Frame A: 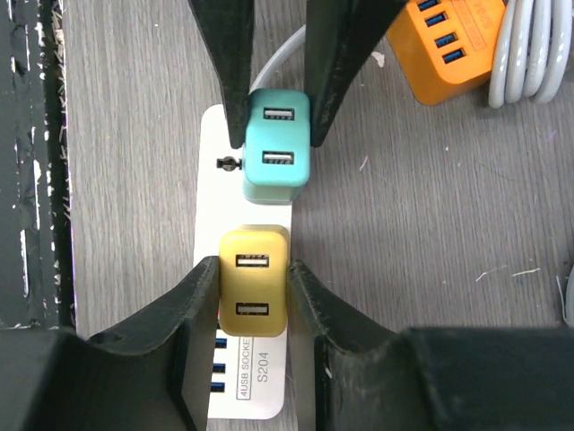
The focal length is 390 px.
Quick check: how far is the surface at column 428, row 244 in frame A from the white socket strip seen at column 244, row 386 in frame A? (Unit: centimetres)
13.2
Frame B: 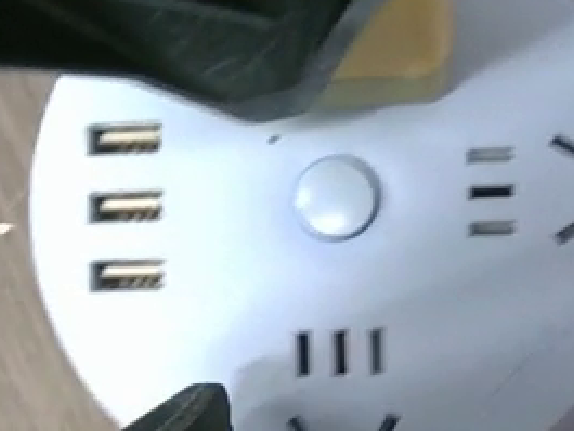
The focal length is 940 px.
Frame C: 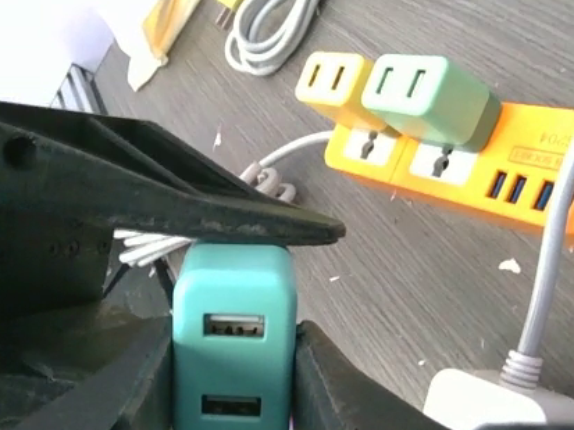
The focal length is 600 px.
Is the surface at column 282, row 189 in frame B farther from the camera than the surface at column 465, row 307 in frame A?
nope
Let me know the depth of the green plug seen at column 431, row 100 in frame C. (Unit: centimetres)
24.6
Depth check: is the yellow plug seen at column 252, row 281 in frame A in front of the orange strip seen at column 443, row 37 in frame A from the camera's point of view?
yep
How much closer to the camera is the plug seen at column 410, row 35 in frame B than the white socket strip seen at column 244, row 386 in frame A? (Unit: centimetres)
4.5
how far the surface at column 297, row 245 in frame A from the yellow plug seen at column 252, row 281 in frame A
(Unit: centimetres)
8.9
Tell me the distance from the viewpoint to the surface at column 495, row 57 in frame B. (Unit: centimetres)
15.9
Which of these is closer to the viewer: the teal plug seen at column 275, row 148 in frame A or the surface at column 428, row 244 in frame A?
teal plug seen at column 275, row 148 in frame A
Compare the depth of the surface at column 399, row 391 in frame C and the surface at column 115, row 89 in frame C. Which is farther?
surface at column 115, row 89 in frame C
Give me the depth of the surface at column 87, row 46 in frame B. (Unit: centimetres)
11.4
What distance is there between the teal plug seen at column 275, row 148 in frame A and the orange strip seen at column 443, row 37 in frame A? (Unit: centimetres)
12.4
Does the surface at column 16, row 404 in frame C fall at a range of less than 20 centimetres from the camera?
yep
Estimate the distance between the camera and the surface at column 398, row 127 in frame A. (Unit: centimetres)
23.6
